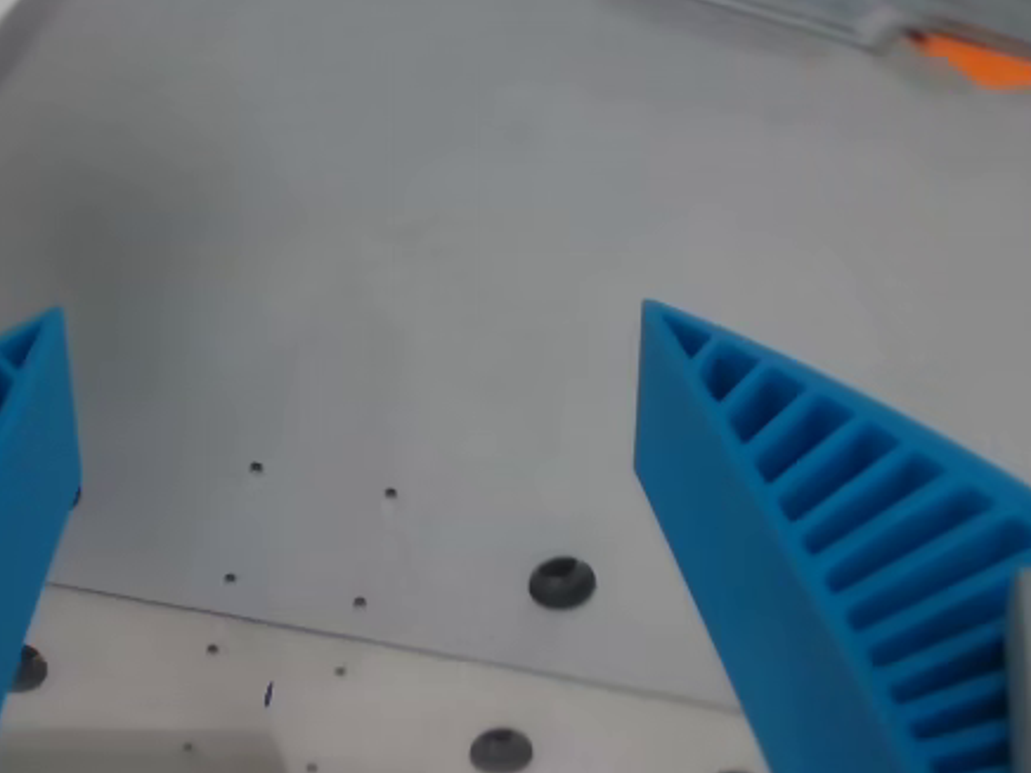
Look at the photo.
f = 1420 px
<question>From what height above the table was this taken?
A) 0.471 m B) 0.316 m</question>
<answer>B</answer>
